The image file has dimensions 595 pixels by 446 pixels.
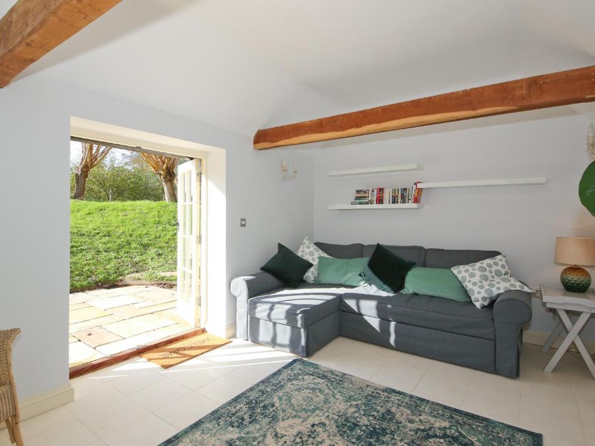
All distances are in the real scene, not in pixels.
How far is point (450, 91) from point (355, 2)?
1.68 m

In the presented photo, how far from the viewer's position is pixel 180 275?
4201 mm

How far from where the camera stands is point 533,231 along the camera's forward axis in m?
3.56

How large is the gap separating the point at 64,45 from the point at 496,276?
3.94 metres

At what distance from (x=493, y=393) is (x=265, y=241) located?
2755 mm

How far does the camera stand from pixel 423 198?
4.21 metres

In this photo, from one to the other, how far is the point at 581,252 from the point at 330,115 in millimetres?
2772

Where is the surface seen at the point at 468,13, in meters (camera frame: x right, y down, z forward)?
(1.14, -1.39, 2.23)

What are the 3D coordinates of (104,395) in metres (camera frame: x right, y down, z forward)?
(-1.45, 1.29, 2.49)

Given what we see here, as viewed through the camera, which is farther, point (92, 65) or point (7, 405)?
point (92, 65)

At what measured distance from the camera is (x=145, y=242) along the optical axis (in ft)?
22.1

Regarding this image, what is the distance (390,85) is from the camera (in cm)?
333

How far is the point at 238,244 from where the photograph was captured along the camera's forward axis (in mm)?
3814

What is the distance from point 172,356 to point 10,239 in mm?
1680

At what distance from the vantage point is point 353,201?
4.67 m

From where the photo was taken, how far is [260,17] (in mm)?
2371

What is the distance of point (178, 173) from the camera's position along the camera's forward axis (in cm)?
410

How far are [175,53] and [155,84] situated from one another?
0.33 meters

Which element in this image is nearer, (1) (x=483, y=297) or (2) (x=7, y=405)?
(2) (x=7, y=405)

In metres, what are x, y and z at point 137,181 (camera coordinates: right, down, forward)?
(-3.49, -0.91, 7.23)

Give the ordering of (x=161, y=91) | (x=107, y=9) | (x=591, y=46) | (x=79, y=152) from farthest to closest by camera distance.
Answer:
(x=79, y=152) > (x=161, y=91) > (x=591, y=46) > (x=107, y=9)

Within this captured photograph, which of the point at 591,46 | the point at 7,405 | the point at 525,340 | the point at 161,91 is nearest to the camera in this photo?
the point at 7,405
